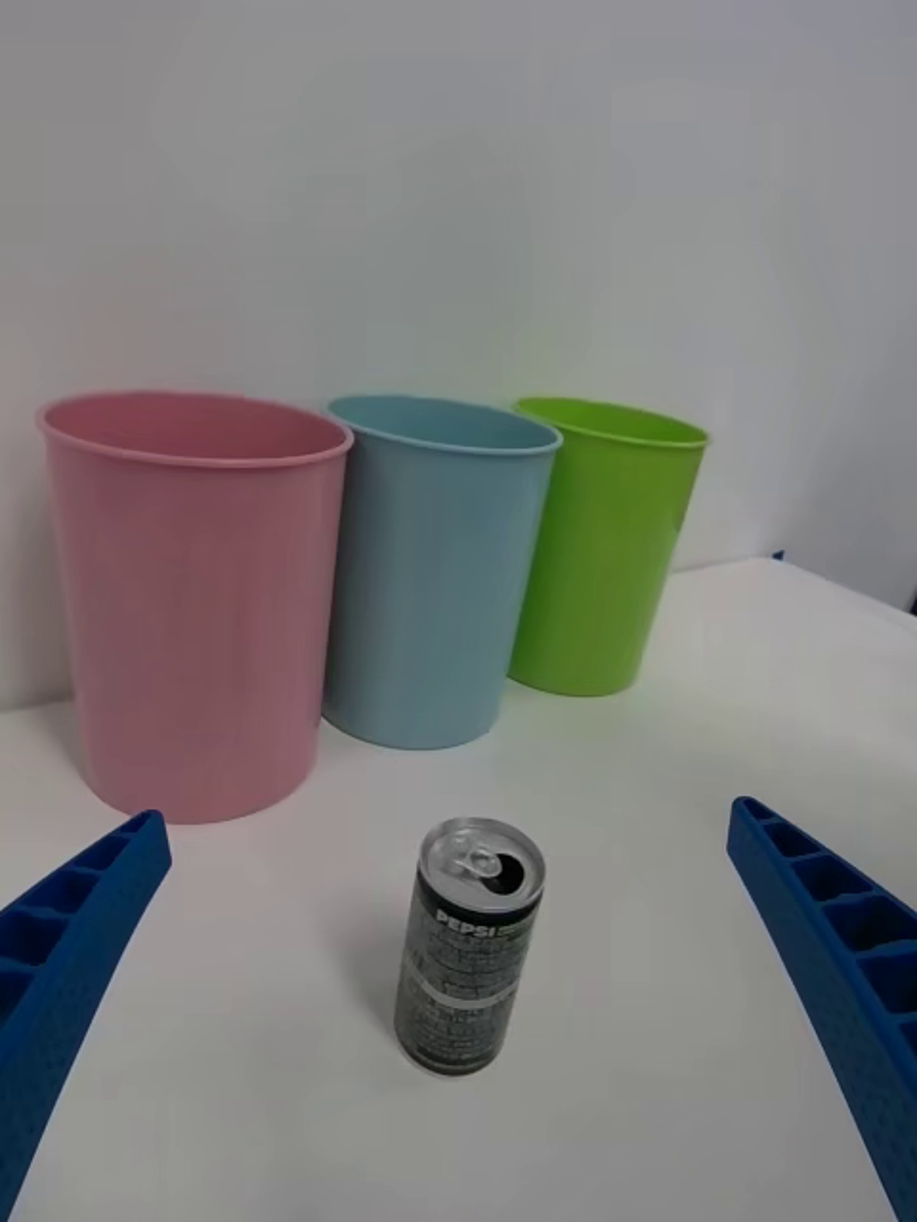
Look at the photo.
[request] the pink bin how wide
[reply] 0.143 metres
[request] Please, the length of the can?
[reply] 0.113 metres
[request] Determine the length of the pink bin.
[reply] 0.267 metres
